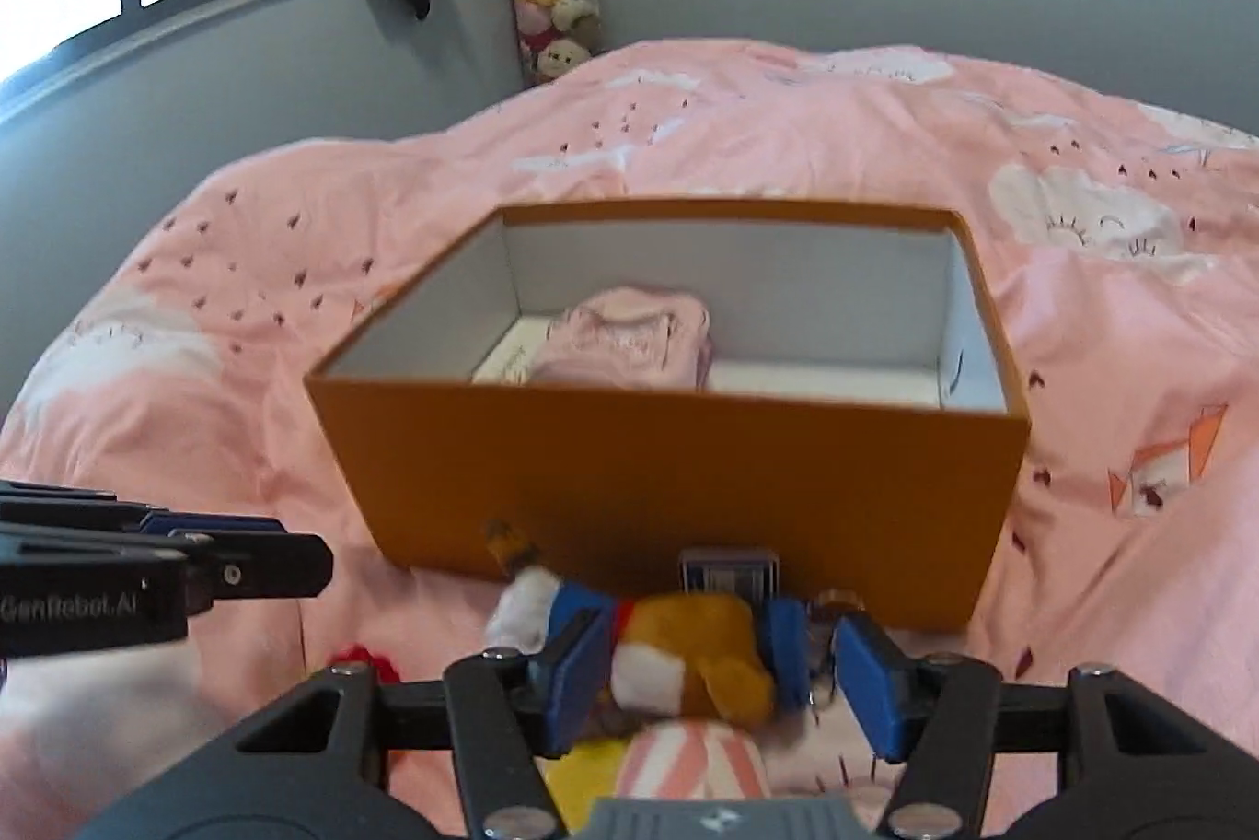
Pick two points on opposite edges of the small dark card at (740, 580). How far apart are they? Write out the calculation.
True span: about 4.0 cm
Opposite edges: (680, 578), (780, 582)
Span in pixels = sqrt((780 - 680)^2 + (582 - 578)^2) = 100 px
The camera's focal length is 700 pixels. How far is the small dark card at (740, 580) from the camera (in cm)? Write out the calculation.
Depth = focal length * true span / span in pixels = 700 * 4.0 / 100 = 28.0 cm
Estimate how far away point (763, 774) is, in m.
0.220
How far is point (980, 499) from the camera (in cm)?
24.3
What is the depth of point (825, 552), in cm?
27.1
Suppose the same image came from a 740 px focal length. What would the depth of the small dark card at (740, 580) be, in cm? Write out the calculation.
Depth = focal length * true span / span in pixels = 740 * 4.0 / 100 = 29.6 cm
